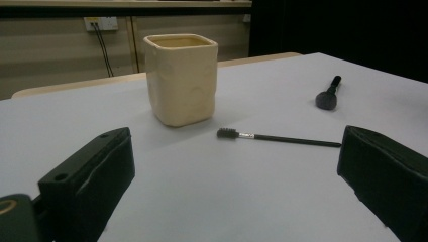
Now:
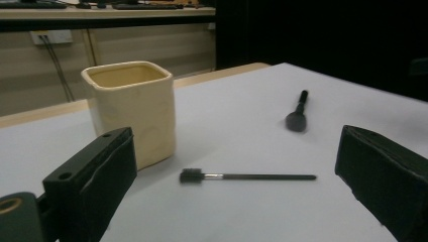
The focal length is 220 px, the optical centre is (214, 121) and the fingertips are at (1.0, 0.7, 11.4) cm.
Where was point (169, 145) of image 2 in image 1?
[209, 107]
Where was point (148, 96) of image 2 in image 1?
[198, 59]
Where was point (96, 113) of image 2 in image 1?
[153, 72]
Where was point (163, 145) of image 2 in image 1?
[204, 106]
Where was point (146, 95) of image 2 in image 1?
[196, 57]
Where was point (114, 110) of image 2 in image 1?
[170, 67]
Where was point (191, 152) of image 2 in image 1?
[227, 117]
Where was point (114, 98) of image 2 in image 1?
[171, 57]
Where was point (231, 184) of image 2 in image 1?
[262, 144]
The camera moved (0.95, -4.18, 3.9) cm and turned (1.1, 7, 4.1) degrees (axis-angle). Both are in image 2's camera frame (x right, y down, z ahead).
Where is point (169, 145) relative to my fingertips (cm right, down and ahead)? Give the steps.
Match in image 1: (209, 107)
Lens distortion: small
With the camera's turn undone = (209, 107) rotated by (-1.1, -7, -4.1) degrees = (181, 112)
Disparity in y = 112 − 145 = -33 px
Pixels from centre = 112 − 121 = -9 px
Depth = (focal length × move down − pixels from centre × move ahead) ÷ disparity = (220 × (-4.18) − (-9) × 3.9) ÷ (-33) = (-919.6 − (-35.1)) ÷ (-33) = -884.5 ÷ (-33) = 26.8 cm
Right of the camera = (x − centre x) × depth ÷ focal length = (169 − 214) × 26.8 ÷ 220 = -5.5 cm
Down from the camera = (y − centre y) × depth ÷ focal length = (145 − 121) × 26.8 ÷ 220 = 2.9 cm
From the fingertips = (right, down, depth) − fingertips = (-5.5, 2.9, 26.8) − (1.0, 0.7, 11.4) = (-6.5, 2.2, 15.4) cm
Would closing now pinch that exact spot? no
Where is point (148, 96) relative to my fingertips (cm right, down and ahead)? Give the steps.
Match in image 1: (198, 59)
Lens distortion: small
With the camera's turn undone = (198, 59) rotated by (-1.1, -7, -4.1) degrees = (166, 65)
Disparity in y = 65 − 96 = -31 px
Pixels from centre = 65 − 121 = -56 px
Depth = (focal length × move down − pixels from centre × move ahead) ÷ disparity = (220 × (-4.18) − (-56) × 3.9) ÷ (-31) = (-919.6 − (-218.4)) ÷ (-31) = -701.2 ÷ (-31) = 22.6 cm
Right of the camera = (x − centre x) × depth ÷ focal length = (148 − 214) × 22.6 ÷ 220 = -6.8 cm
Down from the camera = (y − centre y) × depth ÷ focal length = (96 − 121) × 22.6 ÷ 220 = -2.6 cm
From the fingertips = (right, down, depth) − fingertips = (-6.8, -2.6, 22.6) − (1.0, 0.7, 11.4) = (-7.8, -3.3, 11.2) cm
Would closing now pinch that exact spot? no
